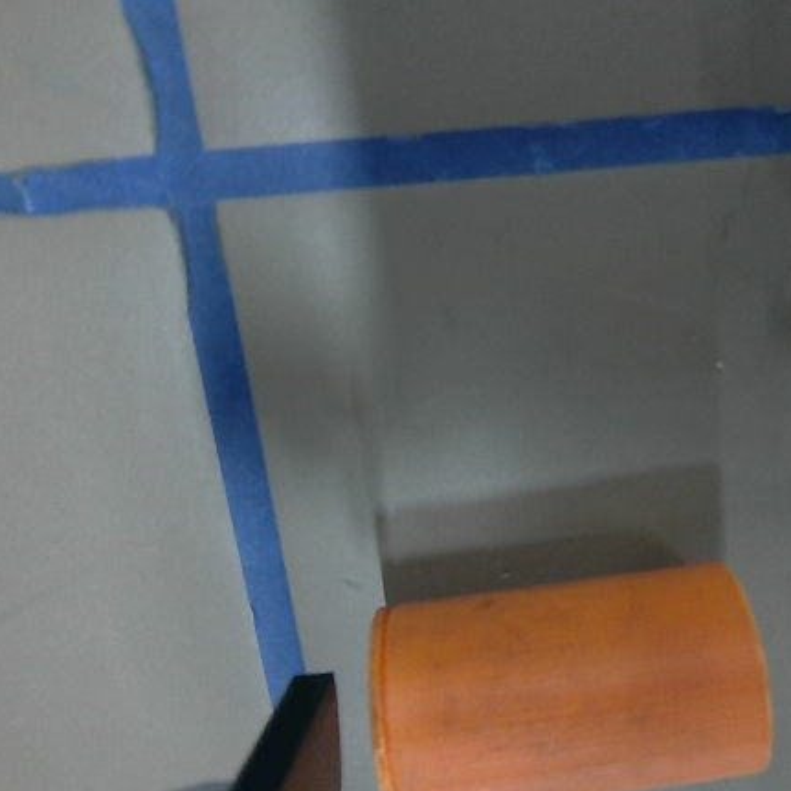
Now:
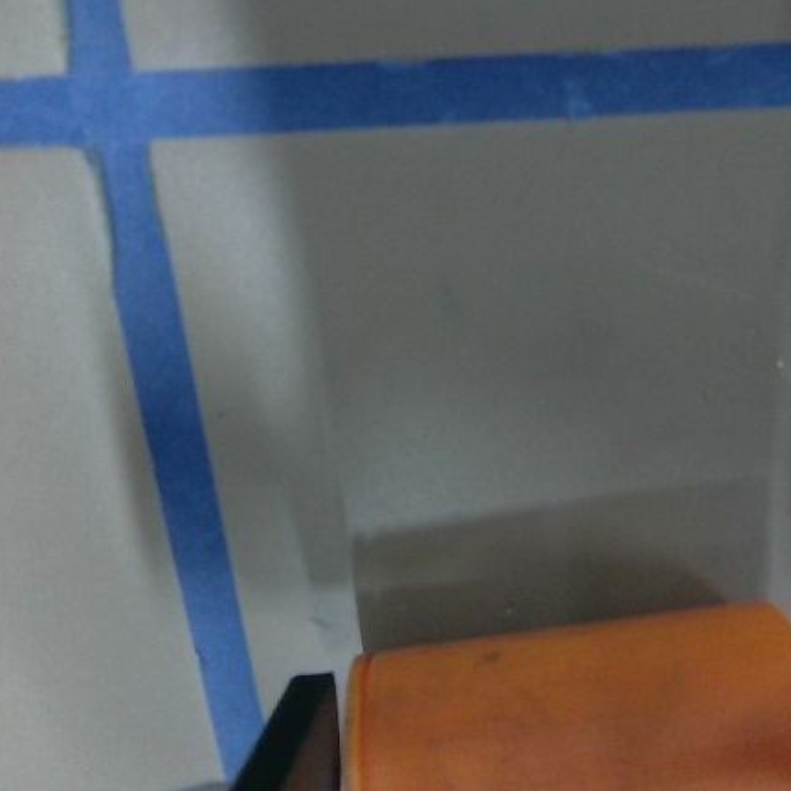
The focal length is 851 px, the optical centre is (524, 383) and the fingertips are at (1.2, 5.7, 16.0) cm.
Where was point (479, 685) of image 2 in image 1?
[477, 623]
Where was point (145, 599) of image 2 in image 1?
[211, 564]
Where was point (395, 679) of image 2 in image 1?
[410, 621]
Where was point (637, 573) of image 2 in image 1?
[611, 541]
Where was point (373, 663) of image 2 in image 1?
[392, 611]
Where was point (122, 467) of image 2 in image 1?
[193, 454]
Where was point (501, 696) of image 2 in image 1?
[494, 631]
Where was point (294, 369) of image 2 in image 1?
[328, 377]
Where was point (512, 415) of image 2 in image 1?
[503, 411]
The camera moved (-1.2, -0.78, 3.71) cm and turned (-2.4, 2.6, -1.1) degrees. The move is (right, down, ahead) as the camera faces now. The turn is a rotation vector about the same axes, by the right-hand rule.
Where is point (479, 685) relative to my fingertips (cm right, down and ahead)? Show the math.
Same point in image 1: (477, 623)
Lens distortion: small
Corrected for the turn = (477, 623) rotated by (2.4, -2.6, 1.1) degrees = (435, 584)
Parallax in y = 584 - 685 = -101 px
Pixels from centre = 584 - 383 = 201 px
Depth = (focal length * move down - pixels from centre * move ahead) / parallax = (851 * (-0.78) - 201 * 3.71) / (-101) = (-663.78 - 745.71) / (-101) = -1409.49 / (-101) = 14.0 cm
Right of the camera = (x - centre x) * depth / focal length = (479 - 524) * 14.0 / 851 = -0.7 cm
Down from the camera = (y - centre y) * depth / focal length = (685 - 383) * 14.0 / 851 = 5.0 cm
From the fingertips = (right, down, depth) - fingertips = (-0.7, 5.0, 14.0) - (1.2, 5.7, 16.0) = (-1.9, -0.7, -2.0) cm
Between the fingers? maybe
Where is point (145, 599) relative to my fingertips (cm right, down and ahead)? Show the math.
Same point in image 1: (211, 564)
Lens distortion: small
Corrected for the turn = (211, 564) rotated by (2.4, -2.6, 1.1) degrees = (166, 524)
Parallax in y = 524 - 599 = -75 px
Pixels from centre = 524 - 383 = 141 px
Depth = (focal length * move down - pixels from centre * move ahead) / parallax = (851 * (-0.78) - 141 * 3.71) / (-75) = (-663.78 - 523.11) / (-75) = -1186.89 / (-75) = 15.8 cm
Right of the camera = (x - centre x) * depth / focal length = (145 - 524) * 15.8 / 851 = -7.0 cm
Down from the camera = (y - centre y) * depth / focal length = (599 - 383) * 15.8 / 851 = 4.0 cm
From the fingertips = (right, down, depth) - fingertips = (-7.0, 4.0, 15.8) - (1.2, 5.7, 16.0) = (-8.2, -1.7, -0.2) cm
Between the fingers? no
